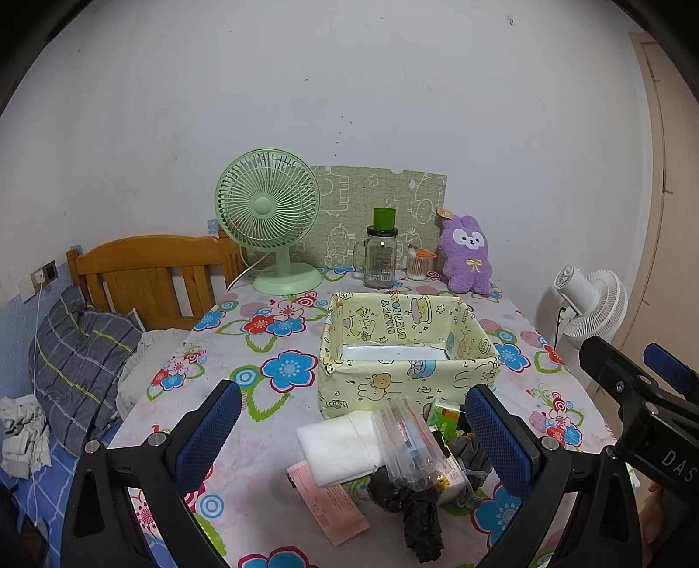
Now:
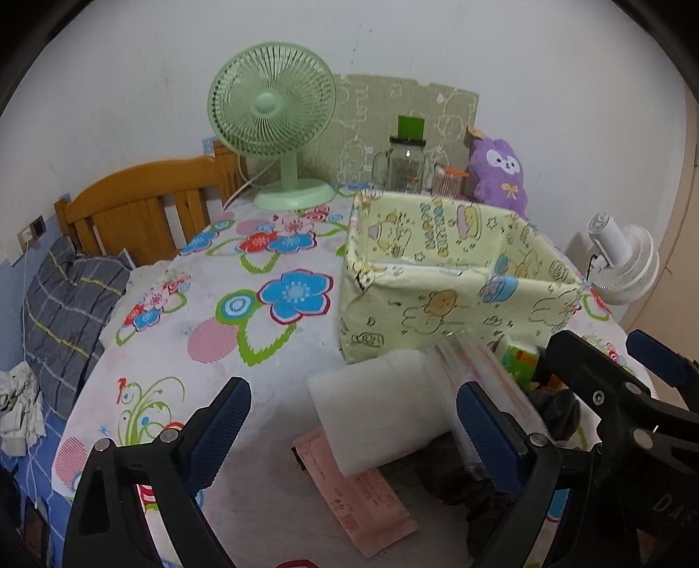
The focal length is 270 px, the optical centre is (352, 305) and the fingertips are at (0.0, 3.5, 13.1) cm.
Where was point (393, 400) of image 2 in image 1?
[350, 442]
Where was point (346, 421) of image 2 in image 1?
[320, 454]
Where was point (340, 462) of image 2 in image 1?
[316, 480]
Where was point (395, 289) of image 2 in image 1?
[349, 374]
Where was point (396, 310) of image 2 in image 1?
[352, 386]
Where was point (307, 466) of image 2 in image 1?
[296, 485]
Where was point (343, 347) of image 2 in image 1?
[322, 409]
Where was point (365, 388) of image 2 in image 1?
[333, 434]
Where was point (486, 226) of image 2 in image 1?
[436, 312]
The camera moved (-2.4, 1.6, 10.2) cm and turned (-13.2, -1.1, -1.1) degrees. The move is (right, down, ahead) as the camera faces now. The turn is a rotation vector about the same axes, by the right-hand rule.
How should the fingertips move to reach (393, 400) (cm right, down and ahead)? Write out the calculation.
Same point in image 1: (350, 442)
Lens distortion: too large to triangulate
Depth by eye ≈ 15.7 cm
Right of the camera ≈ 2.6 cm
Down from the camera ≈ 5.9 cm
From the fingertips = (right, down, depth) - fingertips = (2.6, 5.9, 15.7) - (0.0, 3.5, 13.1) = (2.6, 2.4, 2.6) cm
Between the fingers? no
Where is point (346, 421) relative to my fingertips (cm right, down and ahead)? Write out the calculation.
Same point in image 1: (320, 454)
Lens distortion: too large to triangulate
Depth by eye ≈ 15.0 cm
Right of the camera ≈ -0.3 cm
Down from the camera ≈ 6.9 cm
From the fingertips = (right, down, depth) - fingertips = (-0.3, 6.9, 15.0) - (0.0, 3.5, 13.1) = (-0.3, 3.4, 1.9) cm
Between the fingers? no
